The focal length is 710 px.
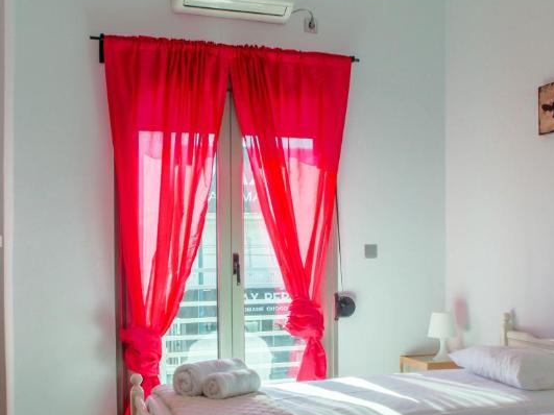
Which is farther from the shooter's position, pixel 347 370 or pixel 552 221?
pixel 347 370

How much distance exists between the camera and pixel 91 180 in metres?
4.52

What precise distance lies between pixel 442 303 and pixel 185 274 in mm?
1913

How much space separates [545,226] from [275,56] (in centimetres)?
206

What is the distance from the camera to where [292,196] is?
15.7 feet

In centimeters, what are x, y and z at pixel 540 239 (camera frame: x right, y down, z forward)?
(154, 18, 402)

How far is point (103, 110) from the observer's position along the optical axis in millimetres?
4558

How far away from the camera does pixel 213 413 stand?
9.67ft

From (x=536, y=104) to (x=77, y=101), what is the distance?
2774 millimetres

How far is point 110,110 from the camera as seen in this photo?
14.8ft

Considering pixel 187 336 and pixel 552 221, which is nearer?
pixel 552 221

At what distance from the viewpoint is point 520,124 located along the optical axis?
14.1 feet

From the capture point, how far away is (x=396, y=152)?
508 centimetres

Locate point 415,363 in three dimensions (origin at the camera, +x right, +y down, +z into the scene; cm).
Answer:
(94, 106, 471)

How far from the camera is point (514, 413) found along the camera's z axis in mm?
3106

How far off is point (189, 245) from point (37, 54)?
1.45 m

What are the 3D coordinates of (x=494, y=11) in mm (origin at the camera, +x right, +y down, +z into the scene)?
(1417, -1271, 4638)

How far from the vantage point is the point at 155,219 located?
179 inches

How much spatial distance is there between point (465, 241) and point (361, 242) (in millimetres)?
730

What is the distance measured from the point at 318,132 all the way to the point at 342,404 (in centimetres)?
221

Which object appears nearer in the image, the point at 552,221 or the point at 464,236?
the point at 552,221
